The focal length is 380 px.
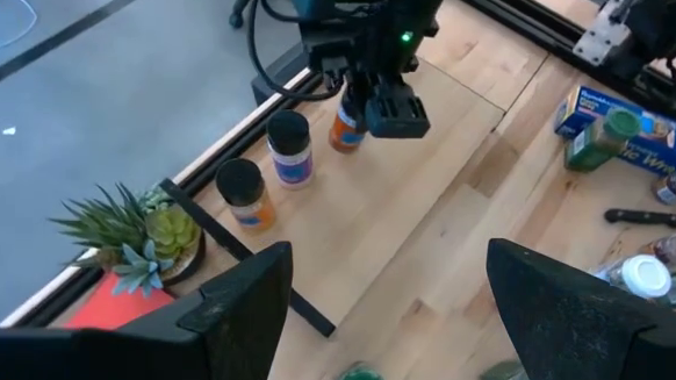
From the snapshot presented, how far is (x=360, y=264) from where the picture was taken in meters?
0.450

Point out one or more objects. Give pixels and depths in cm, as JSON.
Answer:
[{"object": "purple-labelled jar", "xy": [289, 149], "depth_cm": 39.5}, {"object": "orange jar", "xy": [243, 196], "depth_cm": 36.7}]

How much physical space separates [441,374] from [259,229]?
278mm

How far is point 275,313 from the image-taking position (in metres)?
0.091

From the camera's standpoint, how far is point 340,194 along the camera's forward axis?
486 millimetres

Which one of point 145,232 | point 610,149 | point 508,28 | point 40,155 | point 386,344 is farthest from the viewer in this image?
point 40,155

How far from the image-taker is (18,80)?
1554 mm

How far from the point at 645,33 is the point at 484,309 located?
0.469 m

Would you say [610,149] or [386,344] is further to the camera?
[610,149]

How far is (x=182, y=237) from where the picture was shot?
1.402ft

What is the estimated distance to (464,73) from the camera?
633 millimetres

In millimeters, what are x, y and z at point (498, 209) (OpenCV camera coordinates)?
(231, 28, 531)

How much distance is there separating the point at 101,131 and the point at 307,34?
4.780 feet

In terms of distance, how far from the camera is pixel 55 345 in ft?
0.119

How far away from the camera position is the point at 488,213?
0.528 meters

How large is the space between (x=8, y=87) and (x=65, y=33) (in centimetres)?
32.7

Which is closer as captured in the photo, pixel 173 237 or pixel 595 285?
pixel 595 285

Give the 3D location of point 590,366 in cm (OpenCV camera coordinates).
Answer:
(4.5, 3.1, 6.4)
